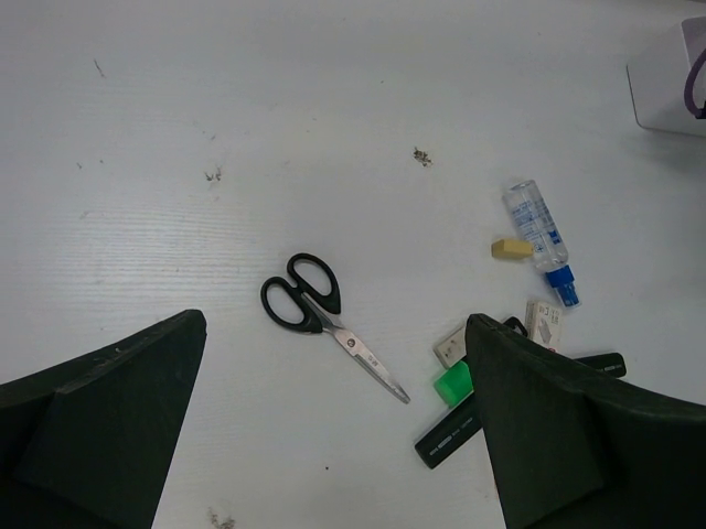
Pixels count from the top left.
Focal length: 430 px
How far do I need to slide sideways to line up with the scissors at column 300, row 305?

It's 0.035 meters to the left.

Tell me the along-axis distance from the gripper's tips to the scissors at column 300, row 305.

0.122 meters ahead.

